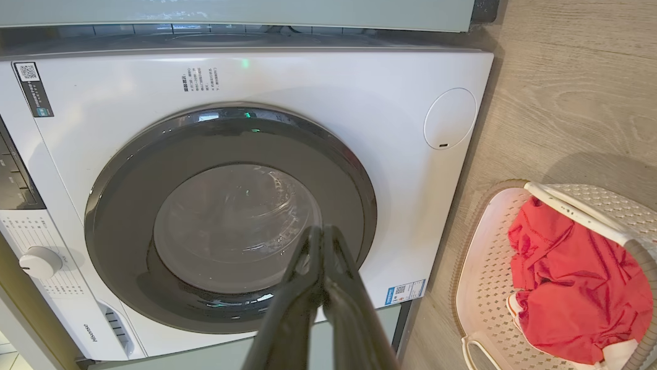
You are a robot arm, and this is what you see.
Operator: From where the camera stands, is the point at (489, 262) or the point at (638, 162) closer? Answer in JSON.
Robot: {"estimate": "point at (638, 162)"}
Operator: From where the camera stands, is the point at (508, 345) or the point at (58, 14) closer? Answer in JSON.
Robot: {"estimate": "point at (58, 14)"}
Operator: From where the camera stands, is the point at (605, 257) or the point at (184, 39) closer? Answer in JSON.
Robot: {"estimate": "point at (605, 257)"}
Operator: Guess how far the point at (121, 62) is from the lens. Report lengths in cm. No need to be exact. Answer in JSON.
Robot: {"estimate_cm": 38}
